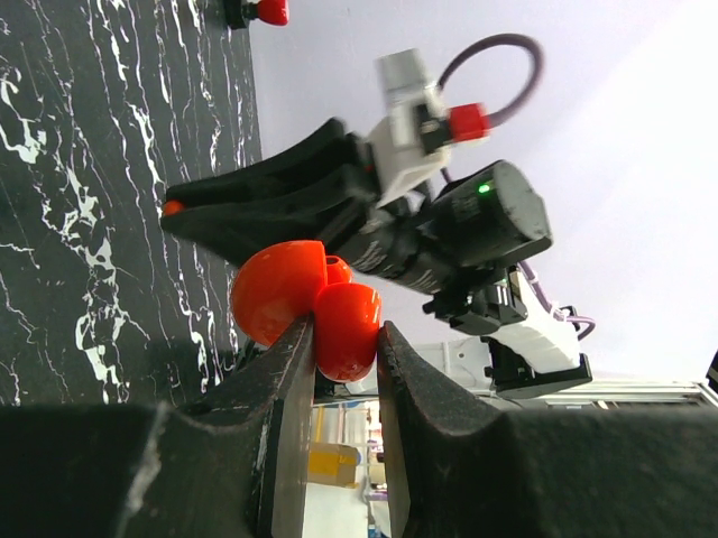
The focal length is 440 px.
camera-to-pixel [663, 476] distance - 3.3 centimeters
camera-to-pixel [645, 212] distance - 79.7 centimeters
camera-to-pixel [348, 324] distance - 13.1 centimeters
